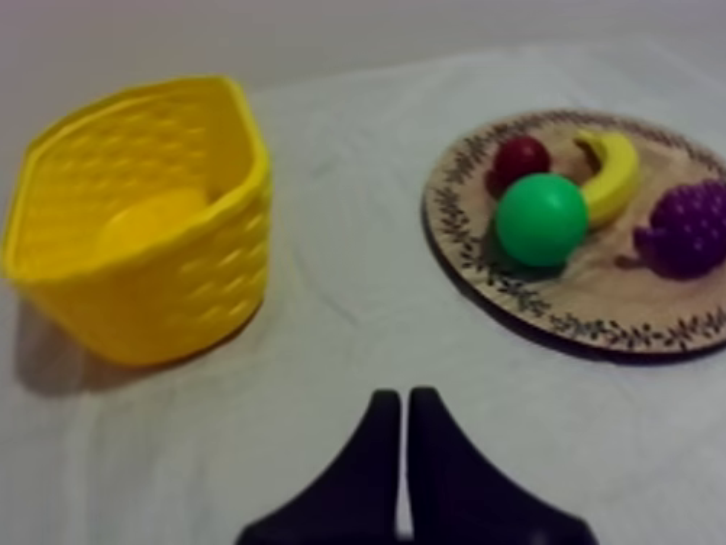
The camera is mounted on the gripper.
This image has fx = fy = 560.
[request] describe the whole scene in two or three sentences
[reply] A yellow plastic basket with something yellow inside sits on the left of a surface covered with a whitish cloth. On the right is a round tan plate with a dark leafy pattern around its rim, holding a green ball, a small dark red round item, a toy banana and a purple bunch of toy grapes. Two dark gripper fingers come in from the bottom of the frame, and the image is a bit blurry.
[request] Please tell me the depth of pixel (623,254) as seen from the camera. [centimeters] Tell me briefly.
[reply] Roughly 39cm.
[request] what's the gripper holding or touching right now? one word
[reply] Nothing
